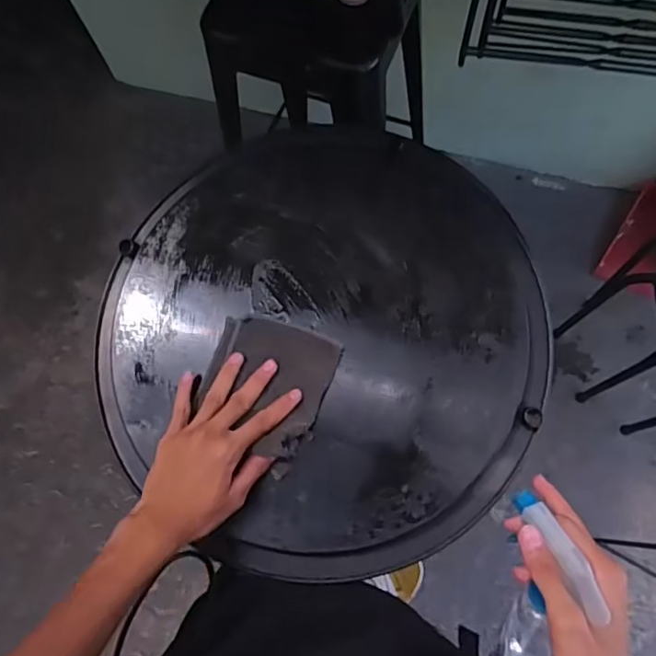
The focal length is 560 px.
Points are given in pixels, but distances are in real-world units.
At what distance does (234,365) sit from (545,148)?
129.3cm

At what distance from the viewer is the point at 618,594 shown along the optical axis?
40.5 centimetres

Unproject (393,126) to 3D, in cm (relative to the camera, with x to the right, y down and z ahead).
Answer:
(17.1, -52.8, 143.6)

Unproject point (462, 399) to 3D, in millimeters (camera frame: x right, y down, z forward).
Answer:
(126, 67, 534)

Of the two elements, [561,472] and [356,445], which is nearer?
[356,445]

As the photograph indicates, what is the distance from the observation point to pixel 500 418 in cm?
52.7

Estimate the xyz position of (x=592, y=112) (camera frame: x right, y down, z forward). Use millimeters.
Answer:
(677, -550, 1401)

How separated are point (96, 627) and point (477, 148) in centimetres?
145.0

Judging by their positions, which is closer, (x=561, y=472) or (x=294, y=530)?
(x=294, y=530)

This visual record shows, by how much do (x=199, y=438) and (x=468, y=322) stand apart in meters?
0.28

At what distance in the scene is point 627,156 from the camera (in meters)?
1.43

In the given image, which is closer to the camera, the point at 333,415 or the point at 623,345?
the point at 333,415

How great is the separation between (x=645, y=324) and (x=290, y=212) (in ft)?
3.99

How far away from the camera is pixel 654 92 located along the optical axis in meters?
1.30

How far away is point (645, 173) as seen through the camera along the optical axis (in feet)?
4.71

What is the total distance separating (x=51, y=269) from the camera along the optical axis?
1.56 metres

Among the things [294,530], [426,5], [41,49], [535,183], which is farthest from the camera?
[41,49]

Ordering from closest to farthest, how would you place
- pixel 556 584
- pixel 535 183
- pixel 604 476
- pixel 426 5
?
pixel 556 584 < pixel 426 5 < pixel 604 476 < pixel 535 183

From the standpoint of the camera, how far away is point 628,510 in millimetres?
1358

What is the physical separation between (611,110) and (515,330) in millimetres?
1131

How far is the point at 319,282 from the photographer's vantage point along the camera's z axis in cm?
57.3

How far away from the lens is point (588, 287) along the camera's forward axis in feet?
4.82

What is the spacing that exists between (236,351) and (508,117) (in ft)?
4.02
